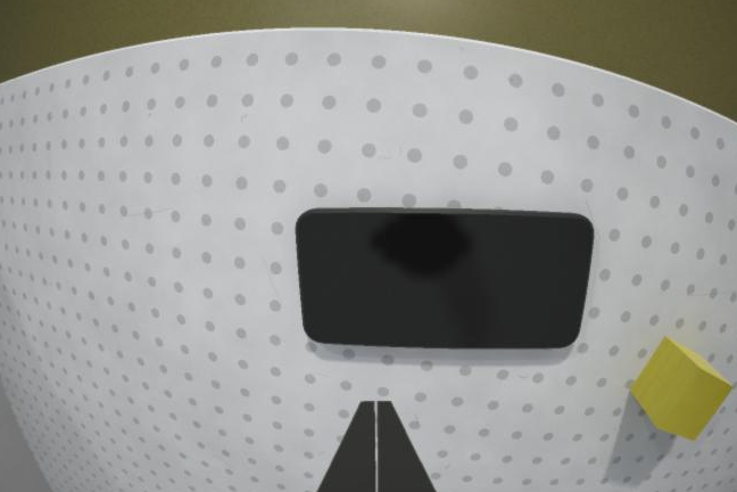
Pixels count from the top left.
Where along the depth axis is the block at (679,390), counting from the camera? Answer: 15 centimeters.
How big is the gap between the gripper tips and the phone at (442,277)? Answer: 9 centimeters.
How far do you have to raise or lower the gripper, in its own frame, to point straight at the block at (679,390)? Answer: 5 centimeters down.
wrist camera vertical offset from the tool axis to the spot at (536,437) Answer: 11 centimeters down.
